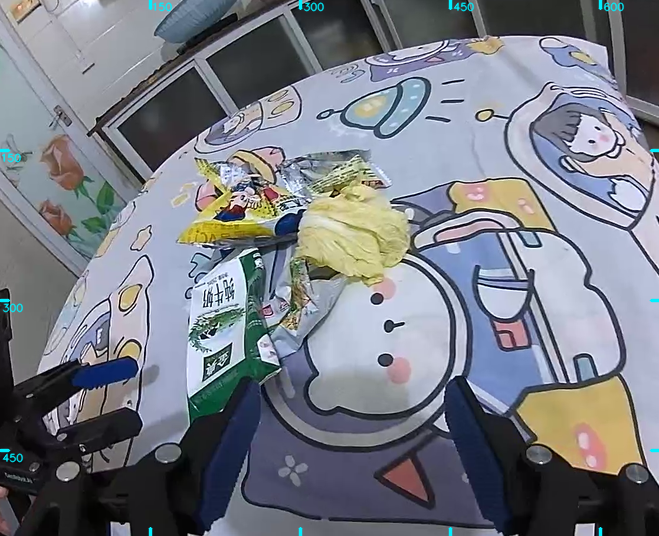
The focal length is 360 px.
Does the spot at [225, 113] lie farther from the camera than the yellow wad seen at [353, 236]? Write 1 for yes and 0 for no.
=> 1
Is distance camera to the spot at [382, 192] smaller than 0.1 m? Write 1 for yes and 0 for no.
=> 0
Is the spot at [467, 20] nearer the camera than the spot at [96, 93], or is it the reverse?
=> The spot at [467, 20], it seems.
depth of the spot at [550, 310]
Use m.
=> Maybe 0.191 m.
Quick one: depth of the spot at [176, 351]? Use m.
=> 0.317 m from the camera.
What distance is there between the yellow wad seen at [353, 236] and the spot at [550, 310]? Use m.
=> The distance is about 0.154 m.
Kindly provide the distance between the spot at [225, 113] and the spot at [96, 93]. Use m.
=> Close to 0.900 m.
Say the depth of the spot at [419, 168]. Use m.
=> Close to 0.333 m.
